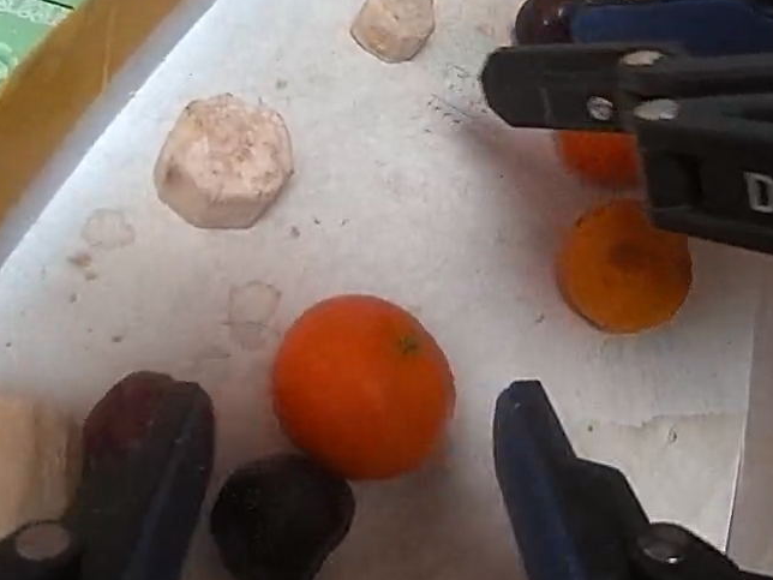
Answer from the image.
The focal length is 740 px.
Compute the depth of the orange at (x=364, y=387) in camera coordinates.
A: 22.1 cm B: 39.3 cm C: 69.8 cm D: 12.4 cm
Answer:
D
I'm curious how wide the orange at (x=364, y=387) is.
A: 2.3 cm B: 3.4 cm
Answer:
B
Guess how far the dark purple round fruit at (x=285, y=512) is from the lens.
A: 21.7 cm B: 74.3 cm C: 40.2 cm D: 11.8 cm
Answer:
D
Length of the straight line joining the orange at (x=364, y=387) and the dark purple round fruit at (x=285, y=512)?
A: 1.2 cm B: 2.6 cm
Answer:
B
